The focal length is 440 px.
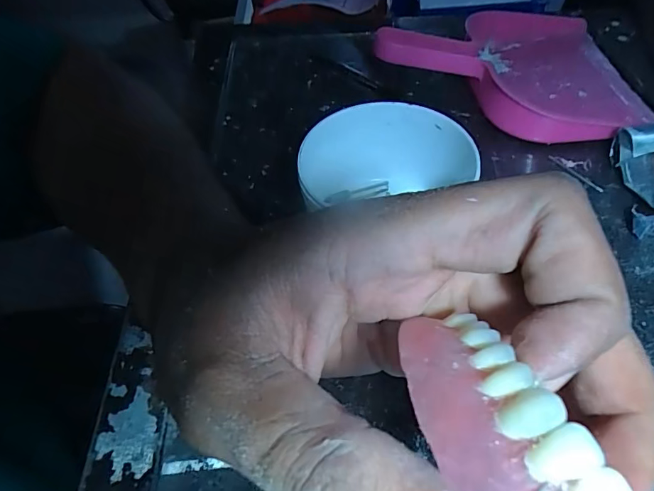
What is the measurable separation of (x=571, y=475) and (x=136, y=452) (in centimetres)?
19.8

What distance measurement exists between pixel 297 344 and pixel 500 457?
0.165ft

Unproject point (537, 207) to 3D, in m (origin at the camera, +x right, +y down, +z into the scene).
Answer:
(0.042, -0.008, 0.084)

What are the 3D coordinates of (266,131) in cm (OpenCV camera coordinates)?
(-4.4, -8.7, 34.0)

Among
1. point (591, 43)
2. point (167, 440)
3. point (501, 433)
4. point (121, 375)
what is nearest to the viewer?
point (501, 433)

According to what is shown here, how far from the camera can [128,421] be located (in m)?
0.219

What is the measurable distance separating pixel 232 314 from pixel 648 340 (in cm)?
21.8

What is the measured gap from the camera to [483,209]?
0.087 metres

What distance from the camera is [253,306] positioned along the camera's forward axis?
10.6 centimetres

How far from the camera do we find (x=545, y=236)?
84 mm

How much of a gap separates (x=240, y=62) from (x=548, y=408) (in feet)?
1.336

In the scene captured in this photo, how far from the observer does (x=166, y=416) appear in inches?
8.61

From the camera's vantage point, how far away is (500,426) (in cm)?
7.3

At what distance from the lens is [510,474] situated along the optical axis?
0.069 meters

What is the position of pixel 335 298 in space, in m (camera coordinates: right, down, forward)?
(0.002, 0.011, 0.096)

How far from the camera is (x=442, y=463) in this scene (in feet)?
0.249

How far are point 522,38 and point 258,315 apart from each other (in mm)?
391

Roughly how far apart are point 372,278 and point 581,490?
2.03 inches

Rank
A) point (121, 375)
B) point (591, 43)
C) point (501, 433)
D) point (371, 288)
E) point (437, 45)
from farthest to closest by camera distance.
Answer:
point (591, 43)
point (437, 45)
point (121, 375)
point (371, 288)
point (501, 433)

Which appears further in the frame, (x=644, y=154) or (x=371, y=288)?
(x=644, y=154)

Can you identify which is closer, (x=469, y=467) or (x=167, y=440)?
(x=469, y=467)

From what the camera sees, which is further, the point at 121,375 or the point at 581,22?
the point at 581,22

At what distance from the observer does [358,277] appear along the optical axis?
95 millimetres
